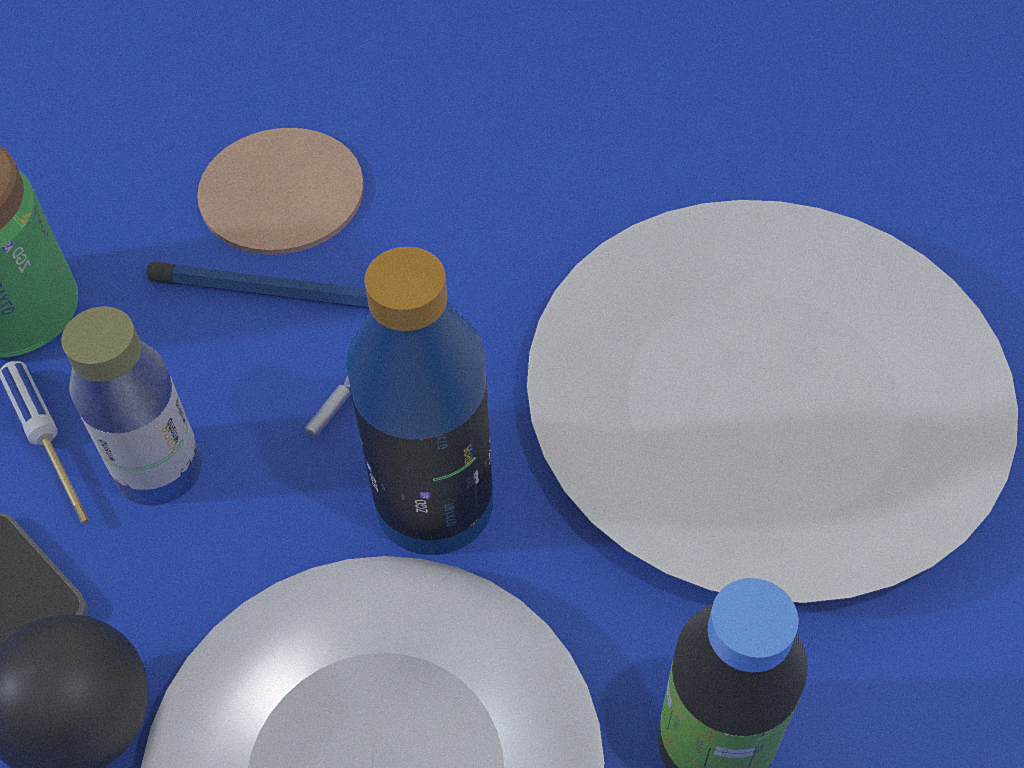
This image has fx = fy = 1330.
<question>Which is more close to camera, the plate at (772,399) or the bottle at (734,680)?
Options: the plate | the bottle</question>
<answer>the bottle</answer>
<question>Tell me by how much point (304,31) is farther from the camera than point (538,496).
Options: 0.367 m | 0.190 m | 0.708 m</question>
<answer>0.190 m</answer>
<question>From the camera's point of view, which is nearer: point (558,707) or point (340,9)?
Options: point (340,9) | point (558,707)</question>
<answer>point (558,707)</answer>
